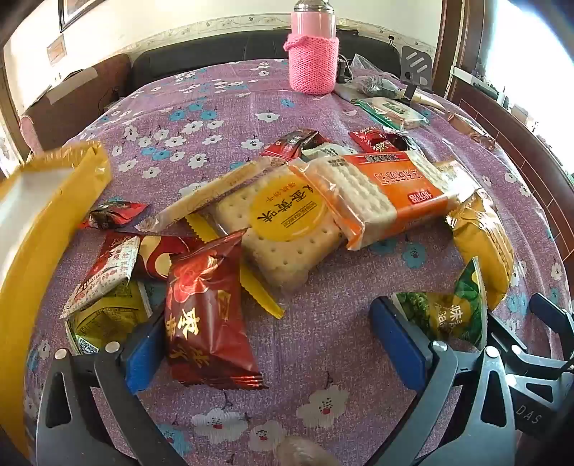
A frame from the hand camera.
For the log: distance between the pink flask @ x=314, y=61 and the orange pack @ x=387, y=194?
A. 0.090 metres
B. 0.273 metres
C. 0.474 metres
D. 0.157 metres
B. 0.273 metres
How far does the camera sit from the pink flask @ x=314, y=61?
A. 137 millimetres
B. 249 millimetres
B. 249 millimetres
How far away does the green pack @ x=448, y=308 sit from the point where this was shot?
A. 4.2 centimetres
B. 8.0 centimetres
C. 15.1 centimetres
B. 8.0 centimetres
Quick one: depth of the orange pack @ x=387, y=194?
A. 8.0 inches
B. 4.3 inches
B. 4.3 inches
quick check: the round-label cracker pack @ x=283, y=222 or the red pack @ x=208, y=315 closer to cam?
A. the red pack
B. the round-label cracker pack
A. the red pack
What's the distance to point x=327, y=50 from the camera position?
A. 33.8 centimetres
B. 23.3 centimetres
B. 23.3 centimetres
